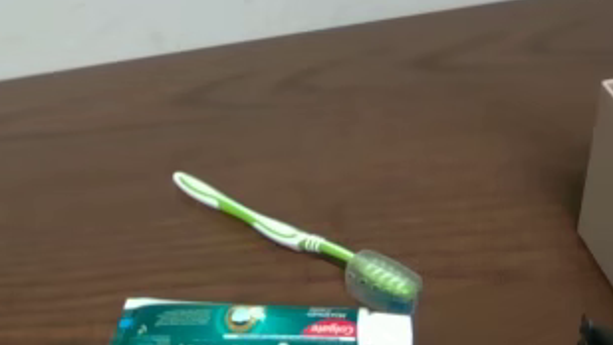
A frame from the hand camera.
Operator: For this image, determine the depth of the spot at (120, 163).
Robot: roughly 45.8 centimeters
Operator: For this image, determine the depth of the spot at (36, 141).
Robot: roughly 49.4 centimeters
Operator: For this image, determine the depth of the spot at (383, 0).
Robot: roughly 60.9 centimeters
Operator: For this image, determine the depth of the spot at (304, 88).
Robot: roughly 52.3 centimeters
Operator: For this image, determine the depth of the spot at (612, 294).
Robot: roughly 32.3 centimeters
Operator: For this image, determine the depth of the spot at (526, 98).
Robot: roughly 48.0 centimeters
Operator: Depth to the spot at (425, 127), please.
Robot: roughly 45.9 centimeters
